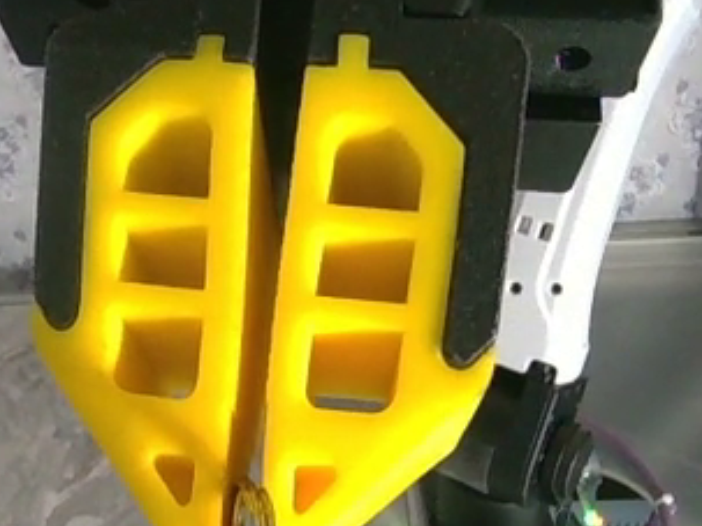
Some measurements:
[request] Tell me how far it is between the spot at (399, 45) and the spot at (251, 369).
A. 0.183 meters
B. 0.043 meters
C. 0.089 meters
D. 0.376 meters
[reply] B
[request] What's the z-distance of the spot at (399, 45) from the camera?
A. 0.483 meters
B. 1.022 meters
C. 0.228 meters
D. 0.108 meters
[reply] D
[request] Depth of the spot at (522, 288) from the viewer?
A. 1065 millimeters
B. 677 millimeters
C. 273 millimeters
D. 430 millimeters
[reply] D
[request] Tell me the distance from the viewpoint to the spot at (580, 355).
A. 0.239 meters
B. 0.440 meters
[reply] B
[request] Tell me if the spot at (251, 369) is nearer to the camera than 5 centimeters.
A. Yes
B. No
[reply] B
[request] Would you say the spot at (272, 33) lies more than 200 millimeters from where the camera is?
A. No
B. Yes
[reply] A
